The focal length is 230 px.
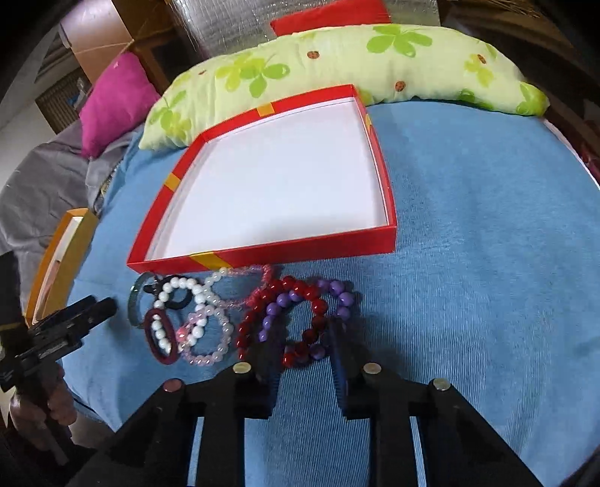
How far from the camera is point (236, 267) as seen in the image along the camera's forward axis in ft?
0.58

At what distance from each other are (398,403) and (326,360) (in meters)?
0.07

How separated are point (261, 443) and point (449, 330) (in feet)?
0.45

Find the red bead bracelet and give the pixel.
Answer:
(300, 322)

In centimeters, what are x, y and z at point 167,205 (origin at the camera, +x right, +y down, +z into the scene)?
(-18.9, -8.2, 27.2)

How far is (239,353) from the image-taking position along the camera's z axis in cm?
14.3

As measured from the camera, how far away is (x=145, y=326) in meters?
0.17

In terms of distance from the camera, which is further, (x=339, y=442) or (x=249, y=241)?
(x=249, y=241)

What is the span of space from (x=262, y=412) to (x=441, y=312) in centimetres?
11.5

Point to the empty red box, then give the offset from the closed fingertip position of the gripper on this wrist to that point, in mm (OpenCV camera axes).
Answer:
[263,258], offset (-30, -41, 35)

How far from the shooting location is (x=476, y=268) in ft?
0.42

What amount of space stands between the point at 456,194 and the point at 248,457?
0.844 ft

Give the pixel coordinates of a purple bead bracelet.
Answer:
(307, 300)

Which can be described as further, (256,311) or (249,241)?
(249,241)

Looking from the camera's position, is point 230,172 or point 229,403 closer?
point 229,403

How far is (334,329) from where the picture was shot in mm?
107

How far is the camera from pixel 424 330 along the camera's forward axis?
0.12 metres

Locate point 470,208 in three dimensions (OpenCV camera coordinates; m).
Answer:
(0.138, -0.047, 0.151)

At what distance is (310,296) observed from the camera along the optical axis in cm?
14.4

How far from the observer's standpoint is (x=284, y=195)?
0.21m
